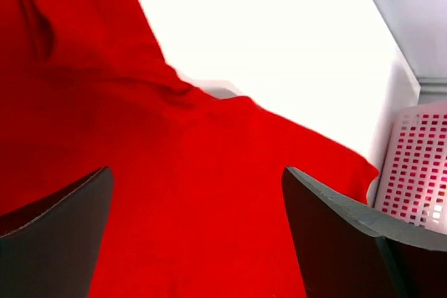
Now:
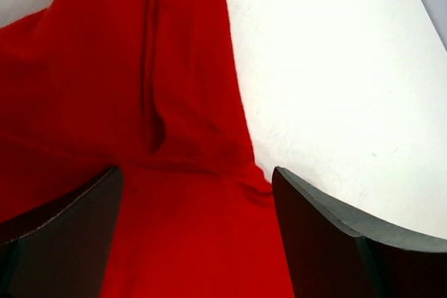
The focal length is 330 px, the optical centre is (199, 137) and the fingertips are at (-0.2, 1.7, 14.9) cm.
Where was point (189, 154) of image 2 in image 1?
[88, 58]
